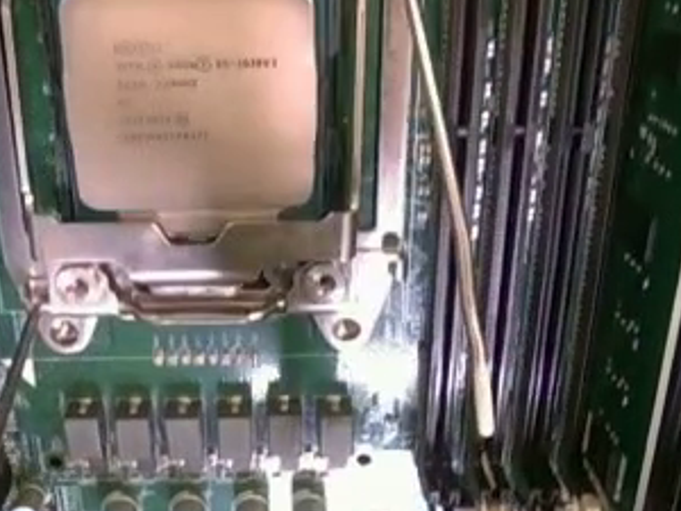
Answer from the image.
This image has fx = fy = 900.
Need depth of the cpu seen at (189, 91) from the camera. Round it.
around 15 cm

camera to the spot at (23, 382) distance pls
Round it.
around 18 cm

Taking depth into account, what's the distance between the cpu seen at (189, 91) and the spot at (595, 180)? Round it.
around 8 cm

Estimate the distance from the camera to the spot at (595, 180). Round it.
around 17 cm

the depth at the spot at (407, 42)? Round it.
around 16 cm

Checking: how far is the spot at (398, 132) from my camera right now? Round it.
around 16 cm

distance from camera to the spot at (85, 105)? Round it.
around 15 cm

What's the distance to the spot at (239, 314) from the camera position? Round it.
around 17 cm

